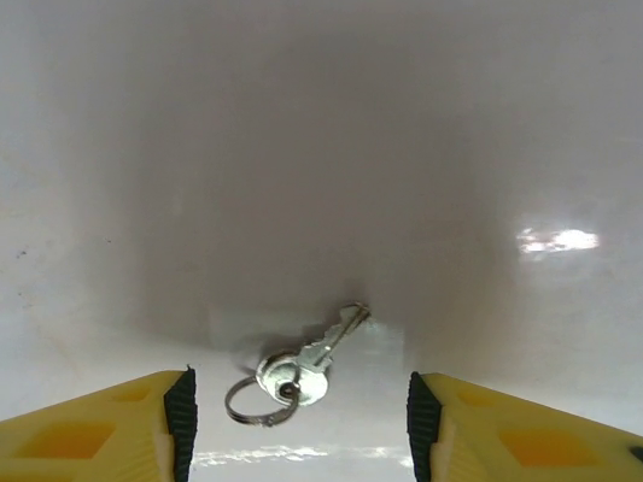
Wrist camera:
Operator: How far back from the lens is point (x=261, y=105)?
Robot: about 3.2 inches
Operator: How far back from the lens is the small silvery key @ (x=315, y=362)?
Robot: about 4.0 inches
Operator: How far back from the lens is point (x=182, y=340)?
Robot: about 4.1 inches
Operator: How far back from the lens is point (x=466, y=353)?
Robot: about 3.9 inches
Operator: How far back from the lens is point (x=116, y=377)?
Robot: about 4.3 inches
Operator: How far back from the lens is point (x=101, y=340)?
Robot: about 4.1 inches
